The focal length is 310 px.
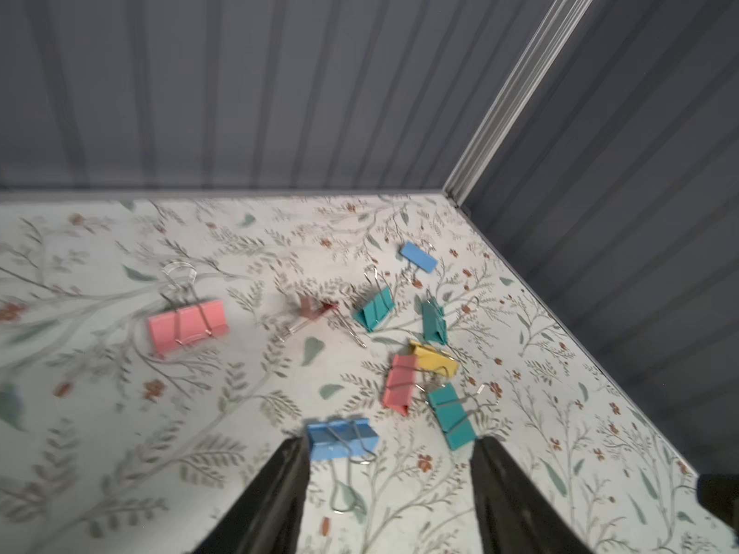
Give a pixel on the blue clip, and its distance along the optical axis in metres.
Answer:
(343, 439), 0.233 metres

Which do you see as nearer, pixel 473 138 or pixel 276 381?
pixel 276 381

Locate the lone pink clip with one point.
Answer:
(187, 326)

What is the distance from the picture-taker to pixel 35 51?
250mm

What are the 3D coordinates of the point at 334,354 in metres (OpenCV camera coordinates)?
(-0.032, 0.068, 0.295)

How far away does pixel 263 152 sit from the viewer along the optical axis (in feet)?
1.317

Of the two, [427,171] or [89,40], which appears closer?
[89,40]

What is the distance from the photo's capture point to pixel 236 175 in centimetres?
40.6

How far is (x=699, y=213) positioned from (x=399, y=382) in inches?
18.03

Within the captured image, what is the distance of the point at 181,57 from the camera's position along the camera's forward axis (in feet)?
0.964

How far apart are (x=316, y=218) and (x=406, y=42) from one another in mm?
236

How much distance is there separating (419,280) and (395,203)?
15.9 centimetres

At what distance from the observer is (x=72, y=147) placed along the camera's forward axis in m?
0.303

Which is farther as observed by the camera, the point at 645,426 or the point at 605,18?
the point at 605,18

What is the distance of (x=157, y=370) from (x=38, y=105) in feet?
0.766

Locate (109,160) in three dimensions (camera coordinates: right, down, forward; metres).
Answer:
(-0.258, -0.109, 0.325)

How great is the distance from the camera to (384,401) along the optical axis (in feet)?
0.909

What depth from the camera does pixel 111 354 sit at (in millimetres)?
230

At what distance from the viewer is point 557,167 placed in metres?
0.517
